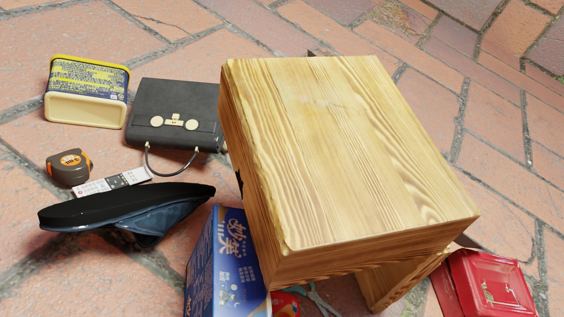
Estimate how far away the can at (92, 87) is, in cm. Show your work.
Edge pixels: (46, 88), (127, 98)
Physical size ≈ 14.8 cm
Size in the image = √((127 − 46)² + (98 − 88)²) = 82 px
Focal length ≈ 400 px
Depth = focal length × physical size ÷ size in the image = 400 × 14.8 ÷ 82 = 72.2 cm
